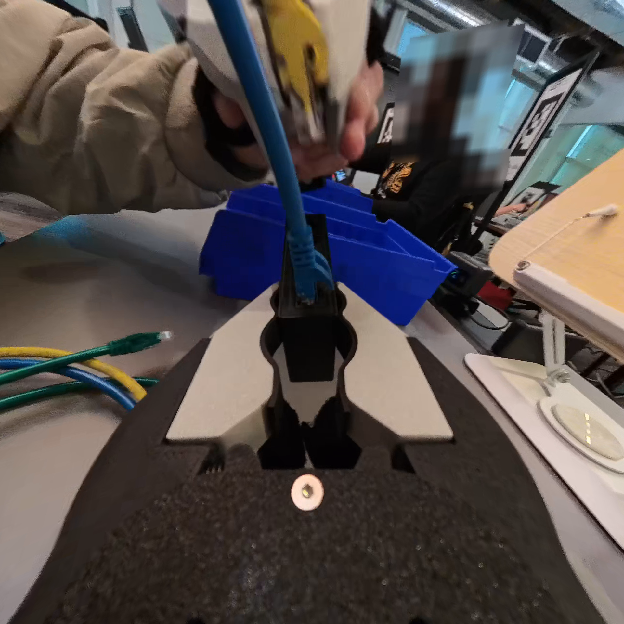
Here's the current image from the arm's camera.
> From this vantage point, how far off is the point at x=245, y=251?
0.275 m
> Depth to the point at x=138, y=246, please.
0.353 m
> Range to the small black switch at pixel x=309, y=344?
0.111 m
